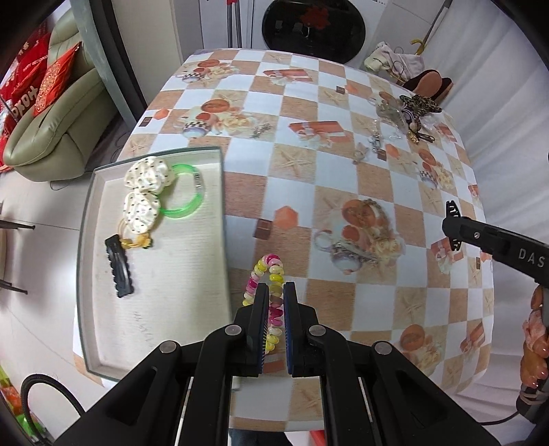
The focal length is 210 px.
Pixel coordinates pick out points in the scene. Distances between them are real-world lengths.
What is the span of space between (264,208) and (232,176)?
6.6 centimetres

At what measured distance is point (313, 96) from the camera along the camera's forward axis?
34.5 cm

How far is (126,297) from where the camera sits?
210 millimetres

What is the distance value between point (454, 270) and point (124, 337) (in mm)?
523

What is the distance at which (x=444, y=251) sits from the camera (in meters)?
0.28

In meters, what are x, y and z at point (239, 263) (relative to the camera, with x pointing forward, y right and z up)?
(0.248, -0.044, -0.034)

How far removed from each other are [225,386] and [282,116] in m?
0.37

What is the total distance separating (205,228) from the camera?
25.1 centimetres

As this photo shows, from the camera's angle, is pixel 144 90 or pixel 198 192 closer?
pixel 198 192

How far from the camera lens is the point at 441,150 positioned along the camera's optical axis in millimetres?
360

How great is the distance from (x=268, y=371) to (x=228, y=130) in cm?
34.6

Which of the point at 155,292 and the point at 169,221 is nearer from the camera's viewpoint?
the point at 155,292

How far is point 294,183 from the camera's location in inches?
11.23

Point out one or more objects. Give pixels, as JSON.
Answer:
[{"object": "tray", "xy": [220, 192]}, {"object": "dangling bead bracelet", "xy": [266, 282]}]

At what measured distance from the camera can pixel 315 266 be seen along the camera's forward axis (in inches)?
10.06

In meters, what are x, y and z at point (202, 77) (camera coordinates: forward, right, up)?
(0.340, -0.160, 0.338)

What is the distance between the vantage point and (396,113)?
0.34 m

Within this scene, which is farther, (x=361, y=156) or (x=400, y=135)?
(x=400, y=135)
